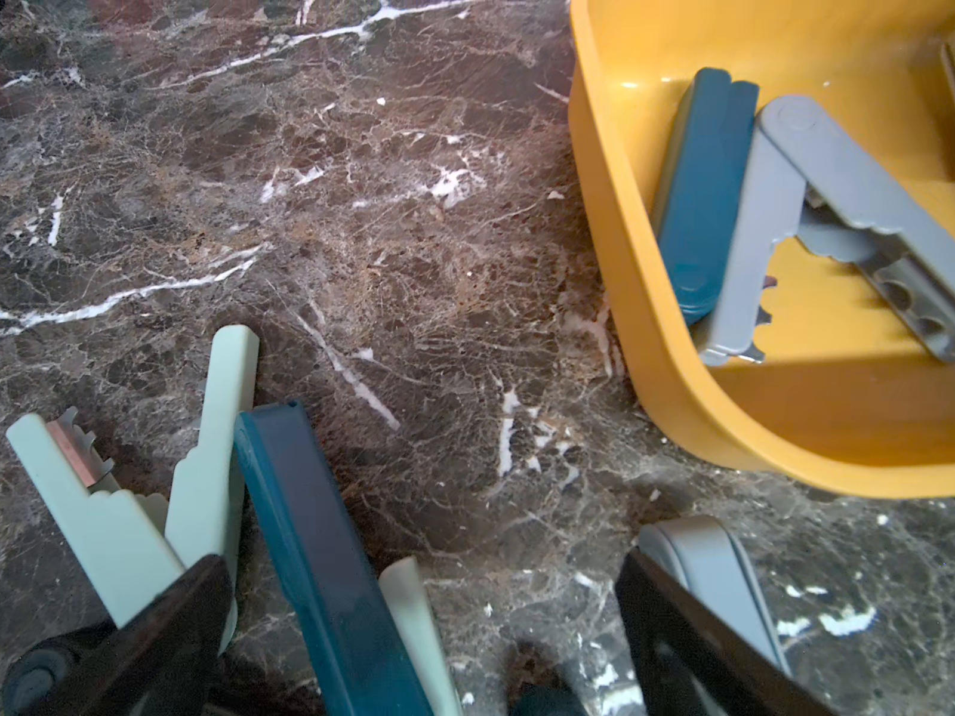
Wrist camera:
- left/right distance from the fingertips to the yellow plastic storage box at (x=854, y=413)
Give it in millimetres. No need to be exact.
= right: 193
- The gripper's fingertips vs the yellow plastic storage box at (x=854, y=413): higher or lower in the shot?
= lower
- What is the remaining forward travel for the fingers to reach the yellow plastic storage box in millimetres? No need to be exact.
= 84
